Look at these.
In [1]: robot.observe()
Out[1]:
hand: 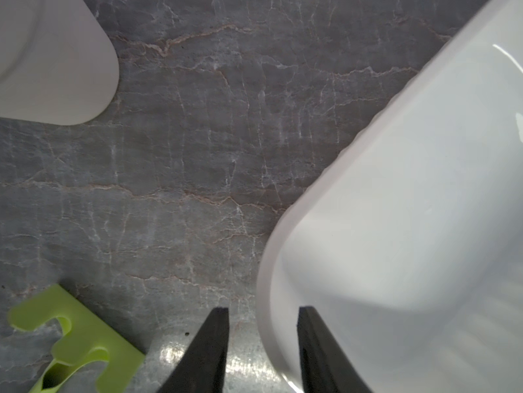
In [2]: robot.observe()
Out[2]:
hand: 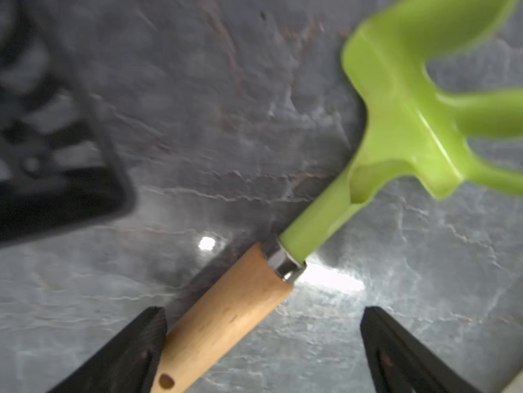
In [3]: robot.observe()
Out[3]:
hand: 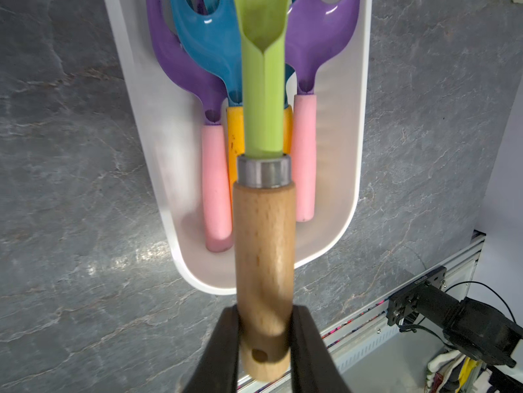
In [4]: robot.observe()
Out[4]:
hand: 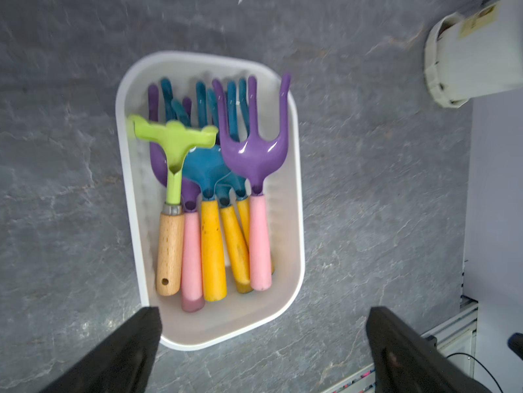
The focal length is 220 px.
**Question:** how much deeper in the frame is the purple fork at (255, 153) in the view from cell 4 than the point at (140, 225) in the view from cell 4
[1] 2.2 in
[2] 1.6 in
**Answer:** [2] 1.6 in

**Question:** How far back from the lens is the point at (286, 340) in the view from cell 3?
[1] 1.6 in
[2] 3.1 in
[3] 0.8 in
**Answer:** [2] 3.1 in

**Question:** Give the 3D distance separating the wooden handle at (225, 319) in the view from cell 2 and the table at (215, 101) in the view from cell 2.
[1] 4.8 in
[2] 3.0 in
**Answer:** [2] 3.0 in

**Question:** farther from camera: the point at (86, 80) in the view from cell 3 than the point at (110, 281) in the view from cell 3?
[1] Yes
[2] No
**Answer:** [2] No

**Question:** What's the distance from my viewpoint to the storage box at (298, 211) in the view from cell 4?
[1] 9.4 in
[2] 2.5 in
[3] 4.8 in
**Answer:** [1] 9.4 in

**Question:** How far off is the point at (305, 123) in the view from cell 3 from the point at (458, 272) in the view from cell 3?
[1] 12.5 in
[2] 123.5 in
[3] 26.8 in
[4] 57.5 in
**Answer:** [3] 26.8 in

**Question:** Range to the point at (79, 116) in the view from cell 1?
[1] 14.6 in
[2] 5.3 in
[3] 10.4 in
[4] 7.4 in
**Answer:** [2] 5.3 in

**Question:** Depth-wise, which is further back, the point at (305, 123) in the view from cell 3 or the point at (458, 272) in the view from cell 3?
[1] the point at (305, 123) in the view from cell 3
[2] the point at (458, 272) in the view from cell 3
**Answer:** [2] the point at (458, 272) in the view from cell 3

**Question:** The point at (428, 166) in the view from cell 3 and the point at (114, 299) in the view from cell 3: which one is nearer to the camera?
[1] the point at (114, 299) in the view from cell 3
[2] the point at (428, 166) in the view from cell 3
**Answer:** [1] the point at (114, 299) in the view from cell 3

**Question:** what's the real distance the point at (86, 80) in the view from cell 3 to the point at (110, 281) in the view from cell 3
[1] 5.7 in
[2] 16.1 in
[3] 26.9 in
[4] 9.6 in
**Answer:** [1] 5.7 in

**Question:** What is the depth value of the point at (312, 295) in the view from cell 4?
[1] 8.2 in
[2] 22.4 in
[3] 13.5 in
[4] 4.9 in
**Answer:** [3] 13.5 in

